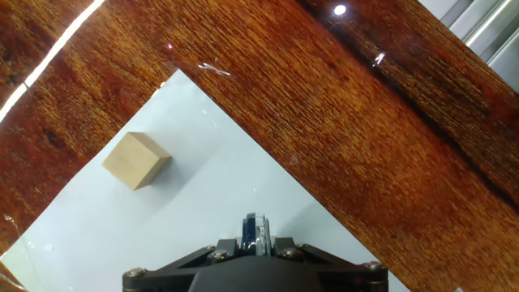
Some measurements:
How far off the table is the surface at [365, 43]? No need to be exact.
0 cm
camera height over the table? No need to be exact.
28 cm
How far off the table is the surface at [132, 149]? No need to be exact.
3 cm
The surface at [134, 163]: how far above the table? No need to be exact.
3 cm
